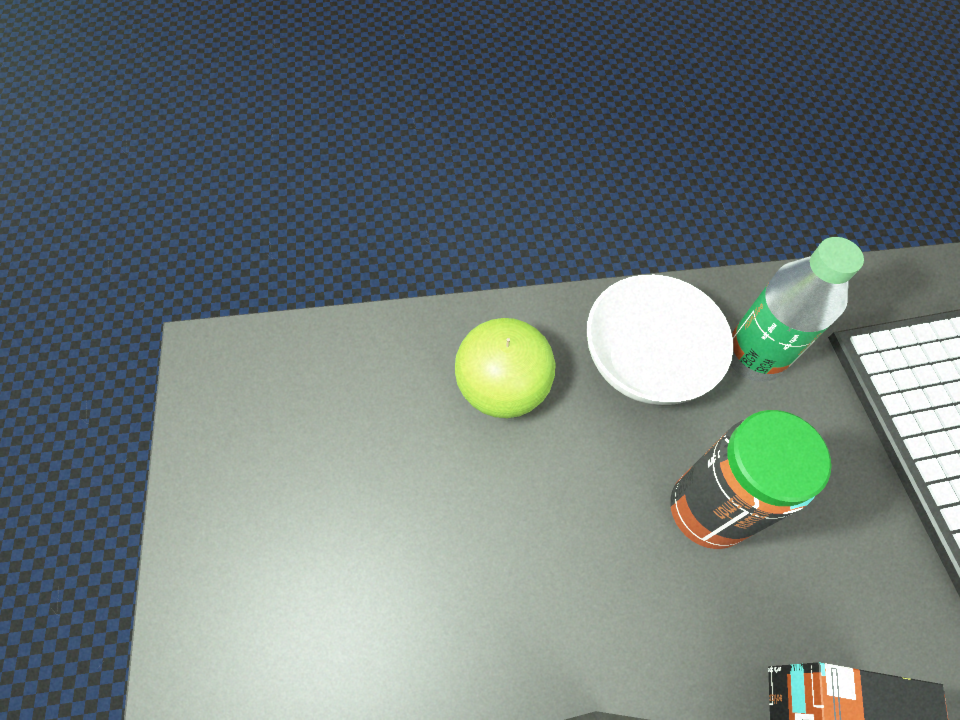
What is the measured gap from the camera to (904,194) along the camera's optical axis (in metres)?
1.749

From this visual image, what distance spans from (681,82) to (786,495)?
1844 millimetres

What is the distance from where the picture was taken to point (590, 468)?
1.709 ft

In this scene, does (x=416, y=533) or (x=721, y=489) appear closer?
(x=721, y=489)

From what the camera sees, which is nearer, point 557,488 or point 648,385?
point 557,488

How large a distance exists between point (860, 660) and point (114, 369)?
1.501 meters

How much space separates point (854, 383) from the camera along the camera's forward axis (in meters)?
0.553

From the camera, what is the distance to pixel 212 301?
1556mm

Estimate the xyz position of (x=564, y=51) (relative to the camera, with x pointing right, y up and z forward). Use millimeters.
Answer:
(257, 938, 1981)

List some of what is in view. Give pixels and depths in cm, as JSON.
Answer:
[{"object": "bowl", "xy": [659, 339], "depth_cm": 57.1}]

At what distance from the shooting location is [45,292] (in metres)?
1.559

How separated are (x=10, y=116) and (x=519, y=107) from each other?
1423 mm

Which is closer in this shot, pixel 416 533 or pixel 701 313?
pixel 416 533

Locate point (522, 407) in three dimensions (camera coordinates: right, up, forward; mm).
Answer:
(32, -36, 496)

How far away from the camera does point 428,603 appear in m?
0.472

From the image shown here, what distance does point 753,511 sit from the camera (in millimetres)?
397

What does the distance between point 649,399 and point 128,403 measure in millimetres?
1301

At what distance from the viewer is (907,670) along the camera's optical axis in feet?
1.504
